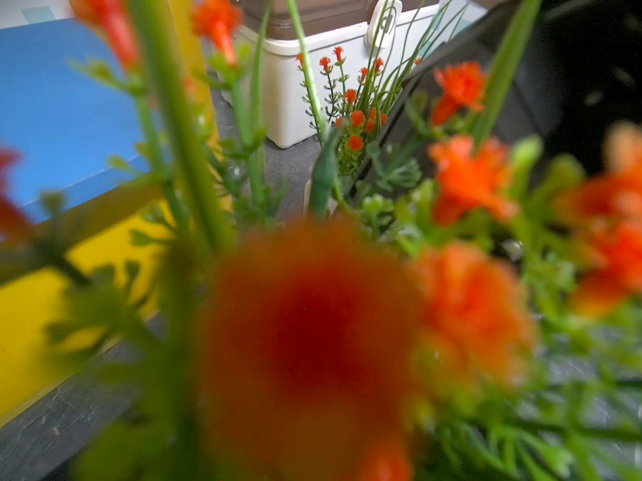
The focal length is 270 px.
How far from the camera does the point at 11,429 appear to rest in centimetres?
18.4

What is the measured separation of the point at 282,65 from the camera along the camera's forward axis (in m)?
0.290

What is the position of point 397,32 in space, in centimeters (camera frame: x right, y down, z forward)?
(10.8, -27.8, 37.7)

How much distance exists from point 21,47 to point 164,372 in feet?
0.928

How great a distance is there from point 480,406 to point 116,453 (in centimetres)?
8.9

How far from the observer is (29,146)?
0.139 metres

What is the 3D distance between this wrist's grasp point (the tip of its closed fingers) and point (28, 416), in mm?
235

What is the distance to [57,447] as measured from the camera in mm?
183

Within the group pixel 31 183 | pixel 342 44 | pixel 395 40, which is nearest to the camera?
pixel 31 183

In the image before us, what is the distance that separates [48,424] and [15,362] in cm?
5.1

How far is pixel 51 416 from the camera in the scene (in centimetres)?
19.1

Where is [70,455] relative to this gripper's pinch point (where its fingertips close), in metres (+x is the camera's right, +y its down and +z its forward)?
(-0.167, 0.088, 0.085)

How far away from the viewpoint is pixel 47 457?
0.591ft

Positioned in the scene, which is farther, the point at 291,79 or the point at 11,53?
the point at 291,79

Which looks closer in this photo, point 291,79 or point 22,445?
point 22,445

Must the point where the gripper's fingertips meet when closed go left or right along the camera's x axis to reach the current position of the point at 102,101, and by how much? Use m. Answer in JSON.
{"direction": "left", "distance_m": 0.138}

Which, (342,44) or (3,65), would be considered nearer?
(3,65)

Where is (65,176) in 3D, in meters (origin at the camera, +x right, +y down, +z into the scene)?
(-0.129, -0.031, 0.132)

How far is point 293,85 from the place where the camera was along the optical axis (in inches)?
12.05

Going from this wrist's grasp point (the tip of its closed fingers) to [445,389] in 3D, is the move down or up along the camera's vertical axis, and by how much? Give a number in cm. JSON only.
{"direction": "up", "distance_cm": 3.1}

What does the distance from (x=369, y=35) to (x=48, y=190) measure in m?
0.360

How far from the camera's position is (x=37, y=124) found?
5.84 inches

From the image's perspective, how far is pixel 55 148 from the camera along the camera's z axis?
0.141 metres

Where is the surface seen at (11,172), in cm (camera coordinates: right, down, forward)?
(-15.3, -3.2, 12.9)

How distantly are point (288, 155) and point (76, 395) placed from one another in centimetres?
31.6

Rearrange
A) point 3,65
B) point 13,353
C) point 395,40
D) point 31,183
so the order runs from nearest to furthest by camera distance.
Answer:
point 31,183 < point 3,65 < point 13,353 < point 395,40
